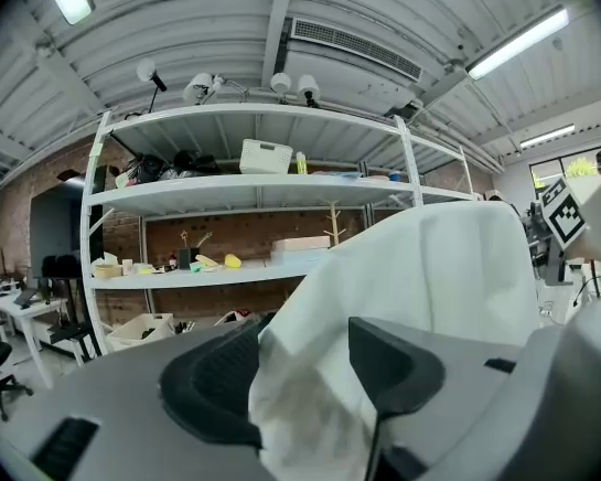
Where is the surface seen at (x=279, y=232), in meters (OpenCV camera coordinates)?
(-0.173, -0.068, 1.364)

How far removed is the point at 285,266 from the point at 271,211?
0.726 m

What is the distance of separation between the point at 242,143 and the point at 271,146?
474mm

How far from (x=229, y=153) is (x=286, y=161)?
672 mm

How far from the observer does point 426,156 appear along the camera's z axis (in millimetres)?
1244

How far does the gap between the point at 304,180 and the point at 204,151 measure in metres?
0.862

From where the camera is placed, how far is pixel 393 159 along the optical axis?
139.6 cm

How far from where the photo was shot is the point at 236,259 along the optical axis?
2.560 feet

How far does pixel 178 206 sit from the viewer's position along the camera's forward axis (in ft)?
3.036

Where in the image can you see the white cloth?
(438, 279)

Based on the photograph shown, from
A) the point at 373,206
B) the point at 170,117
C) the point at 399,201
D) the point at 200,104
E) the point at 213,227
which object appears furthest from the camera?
the point at 373,206

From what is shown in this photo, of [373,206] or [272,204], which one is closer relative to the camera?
[272,204]

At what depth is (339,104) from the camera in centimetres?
143.2

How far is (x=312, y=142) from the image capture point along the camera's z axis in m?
1.120

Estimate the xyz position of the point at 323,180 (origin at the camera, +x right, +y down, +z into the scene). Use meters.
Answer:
(0.112, -0.294, 0.780)

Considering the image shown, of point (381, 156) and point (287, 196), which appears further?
point (381, 156)

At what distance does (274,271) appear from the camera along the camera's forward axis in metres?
0.704

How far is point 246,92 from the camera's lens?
1174mm
